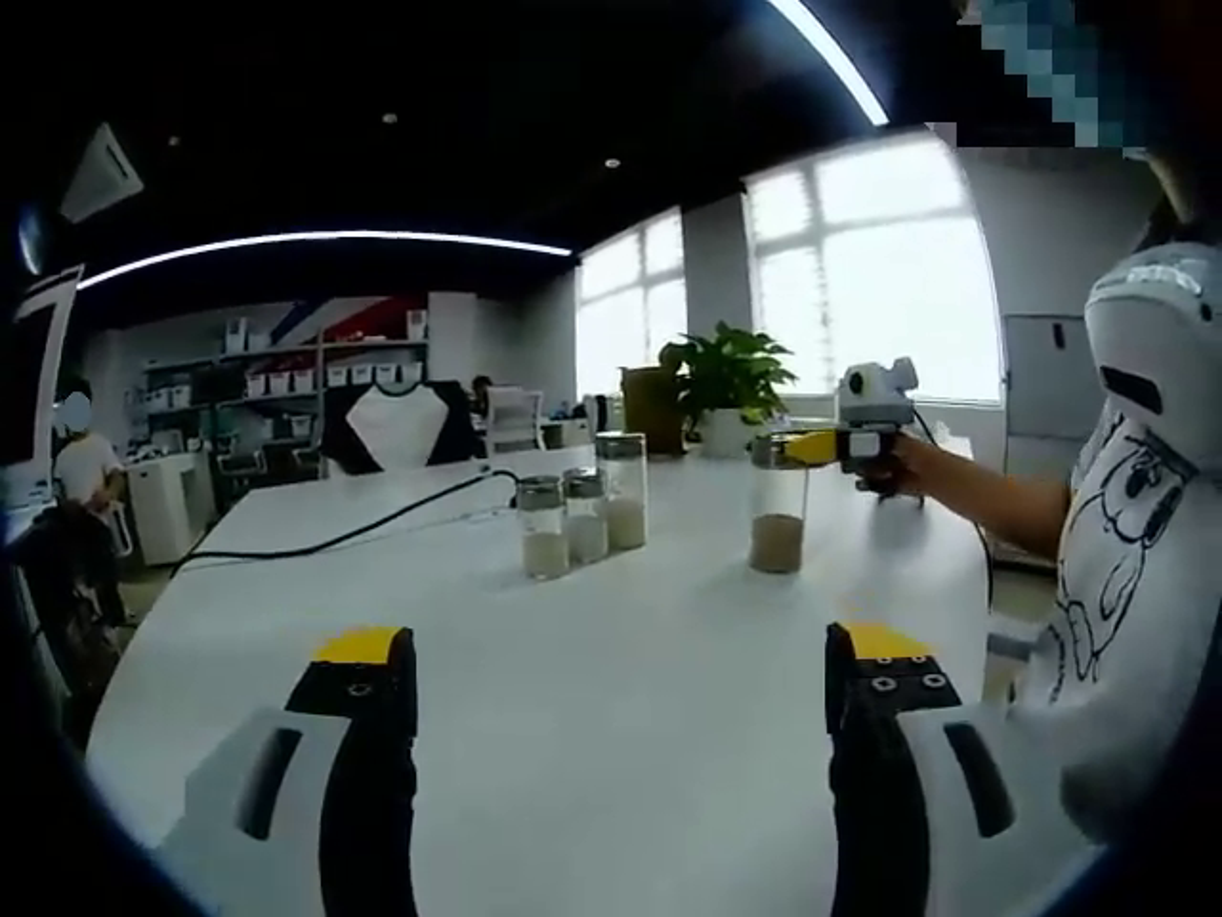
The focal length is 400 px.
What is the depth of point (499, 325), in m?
5.463
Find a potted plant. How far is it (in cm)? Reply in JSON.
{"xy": [728, 377], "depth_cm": 103.0}
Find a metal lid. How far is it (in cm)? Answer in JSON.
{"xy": [613, 447], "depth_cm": 41.8}
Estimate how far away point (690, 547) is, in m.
0.427
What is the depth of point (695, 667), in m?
0.218
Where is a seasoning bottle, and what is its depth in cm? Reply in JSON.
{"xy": [778, 476], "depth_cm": 33.3}
